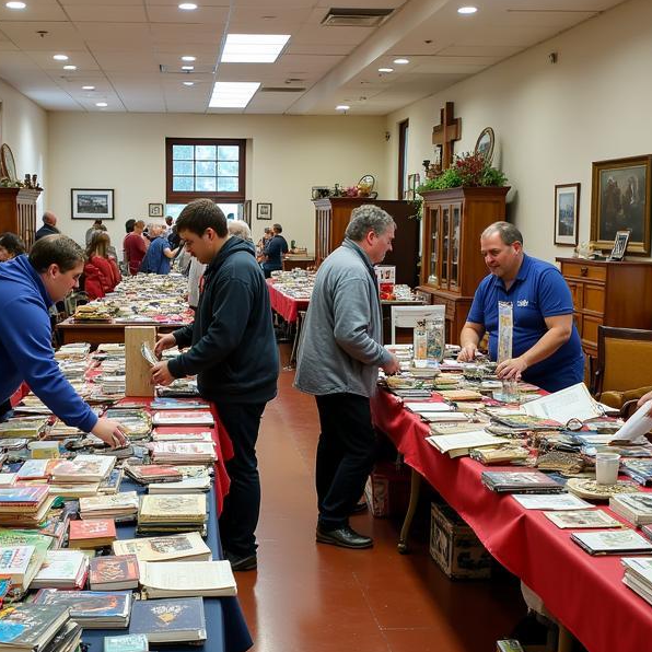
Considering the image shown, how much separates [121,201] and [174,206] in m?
1.13

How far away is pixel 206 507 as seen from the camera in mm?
2821

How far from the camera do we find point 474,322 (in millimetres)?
5843

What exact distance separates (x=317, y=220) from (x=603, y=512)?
14.7 m

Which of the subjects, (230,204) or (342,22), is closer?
(342,22)

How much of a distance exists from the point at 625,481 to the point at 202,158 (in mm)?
17619

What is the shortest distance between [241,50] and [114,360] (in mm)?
7782

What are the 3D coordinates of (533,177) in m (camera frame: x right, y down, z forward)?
(2.40, -1.72, 11.32)

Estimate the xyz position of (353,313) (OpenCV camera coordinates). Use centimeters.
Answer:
(14, -6, 483)

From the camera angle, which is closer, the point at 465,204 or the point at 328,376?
the point at 328,376

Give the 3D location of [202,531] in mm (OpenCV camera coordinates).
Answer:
(-357, 594, 2697)

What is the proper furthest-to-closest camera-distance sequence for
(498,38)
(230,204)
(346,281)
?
(230,204) > (498,38) > (346,281)

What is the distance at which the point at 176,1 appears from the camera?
30.8 ft

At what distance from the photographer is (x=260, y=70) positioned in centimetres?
1401

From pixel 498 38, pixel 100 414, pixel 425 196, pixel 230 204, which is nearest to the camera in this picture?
pixel 100 414

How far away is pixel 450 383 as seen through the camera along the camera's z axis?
5241 mm

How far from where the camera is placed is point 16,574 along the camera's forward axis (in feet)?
6.94

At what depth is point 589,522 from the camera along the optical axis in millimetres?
2874

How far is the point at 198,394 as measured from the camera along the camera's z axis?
15.1 ft

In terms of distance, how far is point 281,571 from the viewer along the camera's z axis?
4.80 meters

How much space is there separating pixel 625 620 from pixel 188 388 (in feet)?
9.21

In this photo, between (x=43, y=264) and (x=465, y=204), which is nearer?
(x=43, y=264)

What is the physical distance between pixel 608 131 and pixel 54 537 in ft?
26.2
